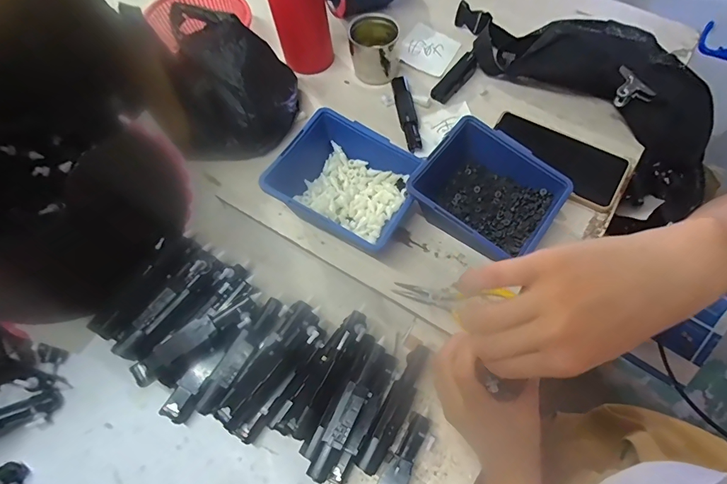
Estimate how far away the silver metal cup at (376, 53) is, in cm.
51.8
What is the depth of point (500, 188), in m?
0.39
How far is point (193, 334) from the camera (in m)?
0.36
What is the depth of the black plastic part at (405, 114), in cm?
50.1
